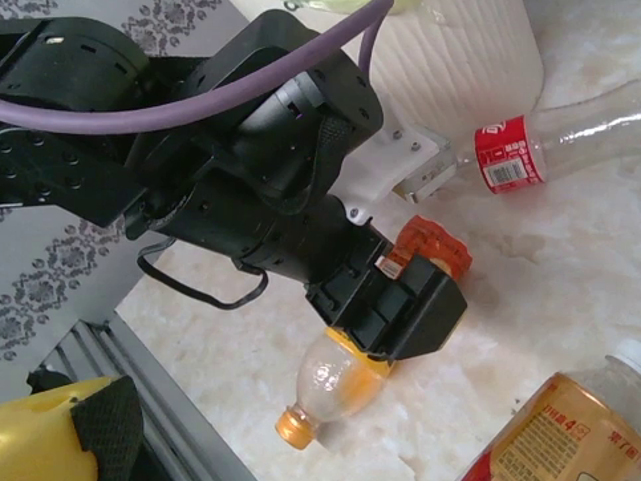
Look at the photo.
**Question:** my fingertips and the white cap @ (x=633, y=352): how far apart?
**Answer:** 0.254 meters

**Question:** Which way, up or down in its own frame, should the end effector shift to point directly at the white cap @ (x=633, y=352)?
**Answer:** down

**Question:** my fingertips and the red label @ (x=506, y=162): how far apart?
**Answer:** 0.370 meters

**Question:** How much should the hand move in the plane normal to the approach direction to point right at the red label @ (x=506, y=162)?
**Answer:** right by 0.097 meters / down by 0.088 meters

